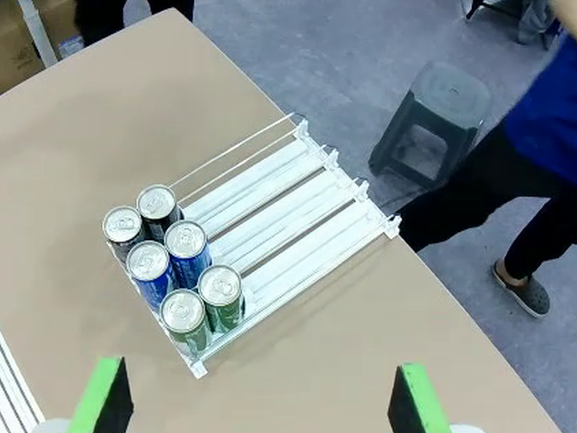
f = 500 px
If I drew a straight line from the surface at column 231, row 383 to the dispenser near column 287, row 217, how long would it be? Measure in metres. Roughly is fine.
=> 0.27 m
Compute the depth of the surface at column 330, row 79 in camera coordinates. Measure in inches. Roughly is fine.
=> 83 in
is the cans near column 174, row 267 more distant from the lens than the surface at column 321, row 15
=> no
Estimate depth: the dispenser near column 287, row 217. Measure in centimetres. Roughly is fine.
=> 76 cm
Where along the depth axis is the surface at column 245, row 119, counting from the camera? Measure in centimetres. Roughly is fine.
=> 85 cm
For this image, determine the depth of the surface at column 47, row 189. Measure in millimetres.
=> 764 mm
